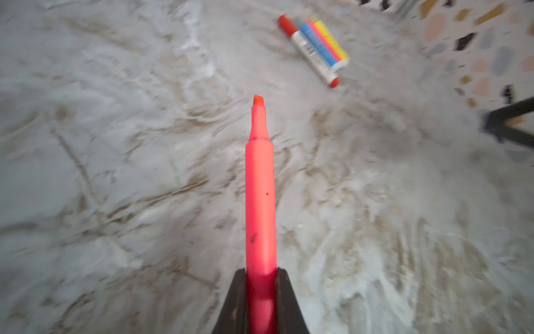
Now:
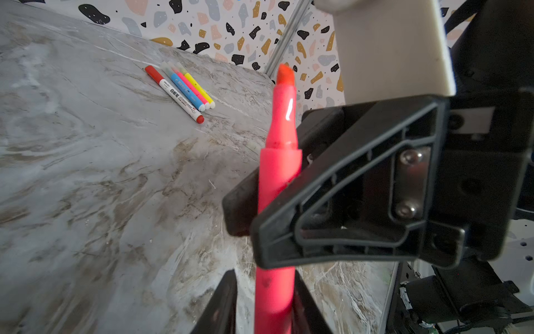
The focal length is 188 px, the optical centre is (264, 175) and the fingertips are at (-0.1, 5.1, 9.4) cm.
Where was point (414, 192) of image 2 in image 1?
out of view
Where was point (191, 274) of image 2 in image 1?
[338, 272]
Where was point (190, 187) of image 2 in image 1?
[329, 168]
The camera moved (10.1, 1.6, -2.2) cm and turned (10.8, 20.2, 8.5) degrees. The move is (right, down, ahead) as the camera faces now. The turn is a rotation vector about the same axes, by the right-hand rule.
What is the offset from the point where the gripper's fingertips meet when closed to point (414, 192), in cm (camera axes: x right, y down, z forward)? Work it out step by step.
Match in image 1: out of view, so can't triangulate
Depth by eye ~ 8.1 cm
Right of the camera = (x - centre x) * depth / focal length = (414 - 264) * 8.1 / 188 = 6.5 cm
Down from the camera = (y - centre y) * depth / focal length = (192 - 175) * 8.1 / 188 = 0.7 cm
From the fingertips = (right, down, depth) - fingertips = (6.5, 0.7, 8.1) - (-0.1, 5.1, 9.4) = (6.6, -4.4, -1.3) cm
Between the fingers? no
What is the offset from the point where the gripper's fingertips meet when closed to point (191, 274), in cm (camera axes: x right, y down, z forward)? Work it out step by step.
Match in image 1: (338, 272)
Lens distortion: small
Corrected for the turn = (338, 272) rotated by (-10.8, -20.2, -8.5) degrees = (289, 303)
Disparity in x = 289 - 191 = 98 px
Pixels from centre = 289 - 264 = 25 px
Depth = (focal length * move right - pixels from centre * move ahead) / disparity = (188 * 10.1 - 25 * (-2.2)) / 98 = (1898.8 - (-55)) / 98 = 1953.8 / 98 = 19.9 cm
Right of the camera ~ -7.7 cm
Down from the camera ~ 9.9 cm
From the fingertips = (right, down, depth) - fingertips = (-7.7, 9.9, 19.9) - (-0.1, 5.1, 9.4) = (-7.6, 4.8, 10.5) cm
Between the fingers? no
